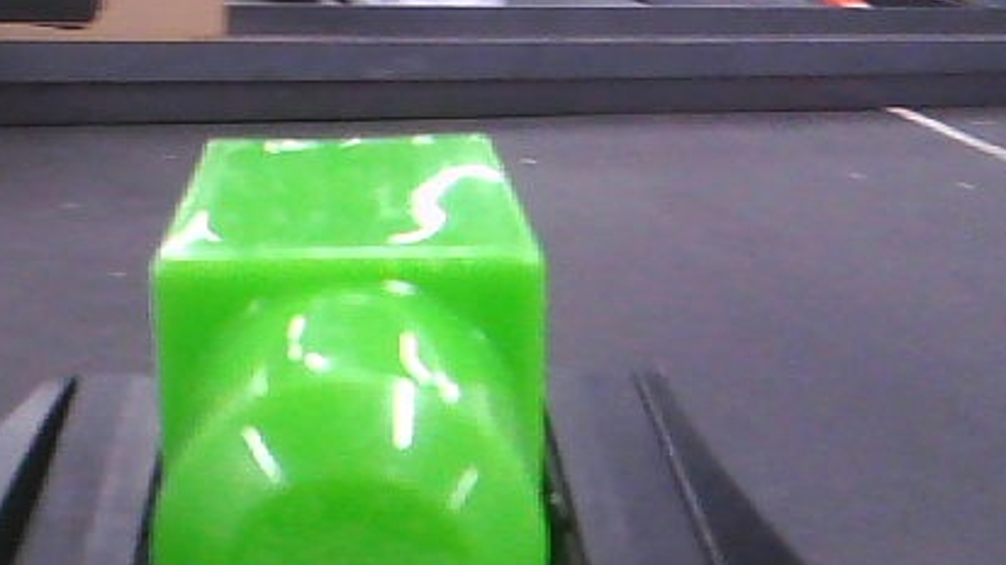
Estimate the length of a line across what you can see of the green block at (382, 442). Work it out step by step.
True span ≈ 2.9 cm
Edge pixels: (164, 442), (541, 442)
Span in pixels = 541 - 164 = 377 px
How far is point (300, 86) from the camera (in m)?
1.055
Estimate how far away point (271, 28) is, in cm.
130.0
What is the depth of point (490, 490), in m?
0.086
